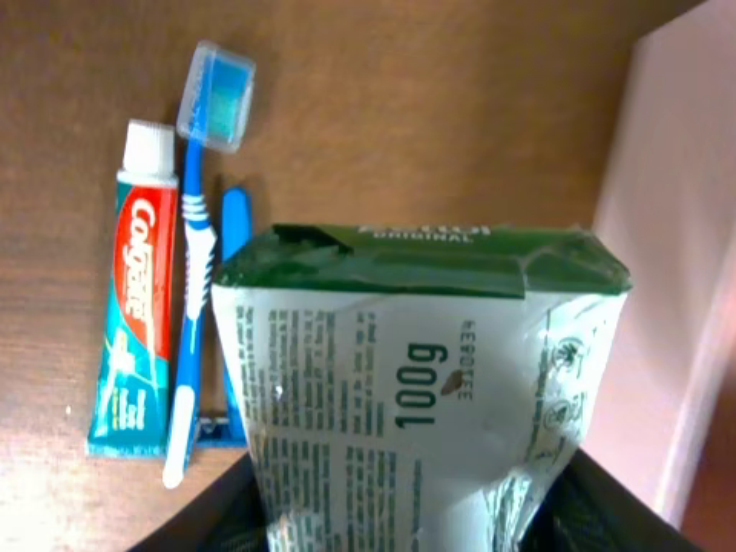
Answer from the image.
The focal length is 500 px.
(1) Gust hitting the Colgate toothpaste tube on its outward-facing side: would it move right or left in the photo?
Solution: Right.
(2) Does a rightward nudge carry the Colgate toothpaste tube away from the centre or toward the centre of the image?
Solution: Toward the centre.
